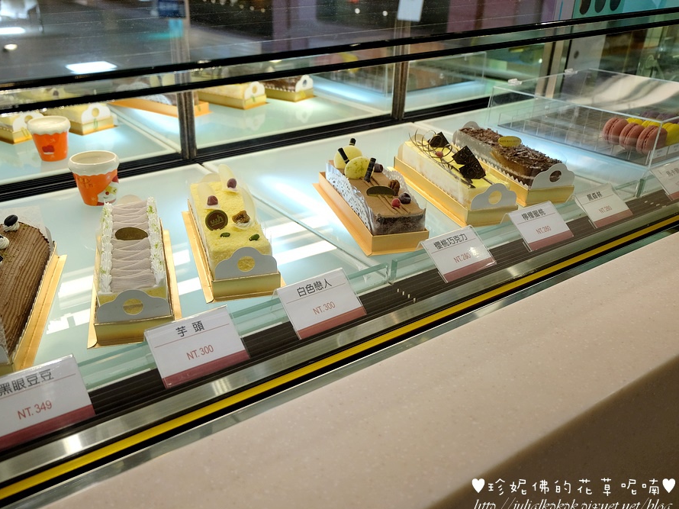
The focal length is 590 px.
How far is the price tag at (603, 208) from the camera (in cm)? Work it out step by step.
Edges: (574, 196), (632, 214)
Real span ≈ 8.6 cm
Apparent span = √((632 - 574)² + (214 - 196)²) = 61 px
Distance = focal length · real span / apparent span = 590 · 8.6 / 61 = 83.2 cm
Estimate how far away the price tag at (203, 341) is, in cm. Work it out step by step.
Edges: (153, 360), (237, 330)
Real span ≈ 8.3 cm
Apparent span = √((237 - 153)² + (360 - 330)²) = 89 px
Distance = focal length · real span / apparent span = 590 · 8.3 / 89 = 55.0 cm
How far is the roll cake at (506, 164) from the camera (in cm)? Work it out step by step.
Edges: (453, 135), (569, 198)
Real span ≈ 22.4 cm
Apparent span = √((569 - 453)² + (198 - 135)²) = 132 px
Distance = focal length · real span / apparent span = 590 · 22.4 / 132 = 100.1 cm
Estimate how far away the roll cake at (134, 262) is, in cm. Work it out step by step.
Edges: (133, 195), (120, 345)
Real span ≈ 18.1 cm
Apparent span = √((133 - 120)² + (345 - 195)²) = 151 px
Distance = focal length · real span / apparent span = 590 · 18.1 / 151 = 70.7 cm
